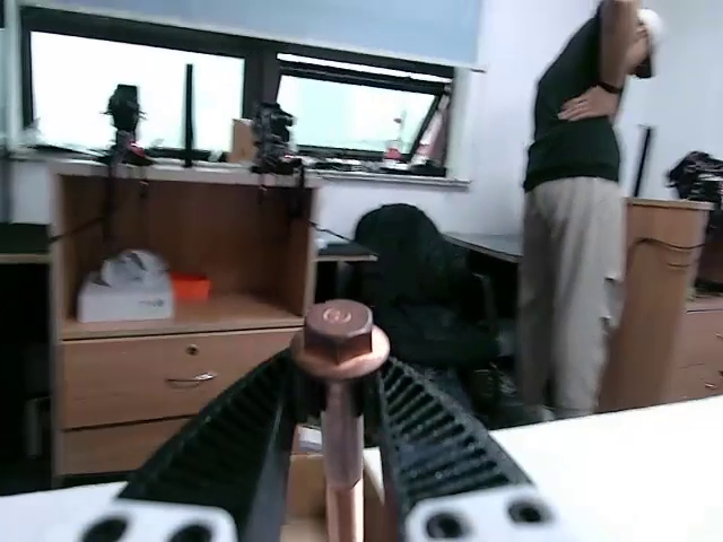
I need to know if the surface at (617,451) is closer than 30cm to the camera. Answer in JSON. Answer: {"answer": false}
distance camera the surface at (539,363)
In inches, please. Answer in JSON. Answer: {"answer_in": 67.6}
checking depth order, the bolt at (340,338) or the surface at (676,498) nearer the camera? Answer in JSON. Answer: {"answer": "bolt at (340,338)"}
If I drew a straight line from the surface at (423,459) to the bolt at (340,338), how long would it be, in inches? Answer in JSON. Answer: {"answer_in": 1.3}
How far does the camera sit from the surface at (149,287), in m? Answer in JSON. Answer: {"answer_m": 1.135}
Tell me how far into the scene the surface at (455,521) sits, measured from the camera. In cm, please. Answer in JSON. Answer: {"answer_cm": 7.4}
